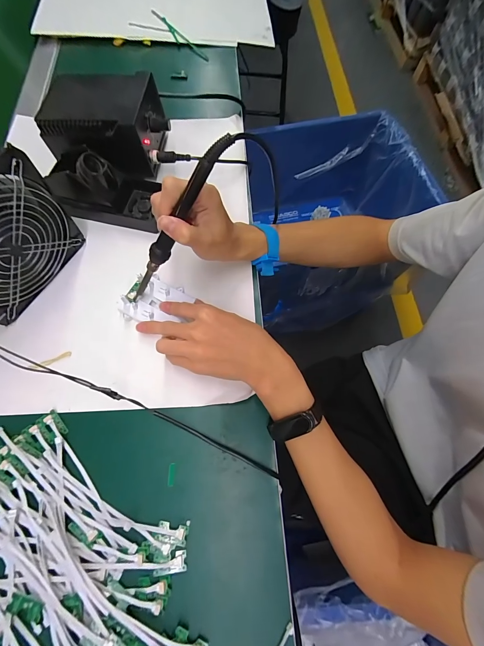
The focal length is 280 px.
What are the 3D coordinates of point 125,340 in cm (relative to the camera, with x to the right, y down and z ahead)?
(-15.1, 2.3, 36.5)

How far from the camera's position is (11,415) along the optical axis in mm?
312

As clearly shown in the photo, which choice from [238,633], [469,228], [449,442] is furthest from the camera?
[449,442]

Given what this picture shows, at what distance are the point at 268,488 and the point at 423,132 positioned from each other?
1679mm

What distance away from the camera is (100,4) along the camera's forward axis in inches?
25.44

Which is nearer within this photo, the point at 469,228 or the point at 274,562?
the point at 274,562

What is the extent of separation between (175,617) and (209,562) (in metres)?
0.047

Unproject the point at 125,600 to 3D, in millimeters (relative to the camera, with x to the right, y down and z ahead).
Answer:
(-105, 250, 253)

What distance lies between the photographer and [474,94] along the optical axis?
1095mm

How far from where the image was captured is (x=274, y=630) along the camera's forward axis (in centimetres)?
25.7

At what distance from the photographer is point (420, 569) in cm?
24.3

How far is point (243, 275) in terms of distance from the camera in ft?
1.257

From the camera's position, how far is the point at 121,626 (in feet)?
0.801

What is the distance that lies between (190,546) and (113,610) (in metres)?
0.077

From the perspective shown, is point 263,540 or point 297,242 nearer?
point 263,540

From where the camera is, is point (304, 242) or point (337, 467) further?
point (304, 242)

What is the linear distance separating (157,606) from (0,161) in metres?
0.431

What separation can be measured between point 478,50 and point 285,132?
101.6cm

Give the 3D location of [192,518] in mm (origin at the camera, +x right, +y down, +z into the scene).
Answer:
(-50, 198, 284)

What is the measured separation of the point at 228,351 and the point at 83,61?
26.17 inches

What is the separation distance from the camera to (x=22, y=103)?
591mm

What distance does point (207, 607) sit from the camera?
0.859 feet

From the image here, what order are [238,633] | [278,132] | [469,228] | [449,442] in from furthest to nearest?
[278,132], [449,442], [469,228], [238,633]
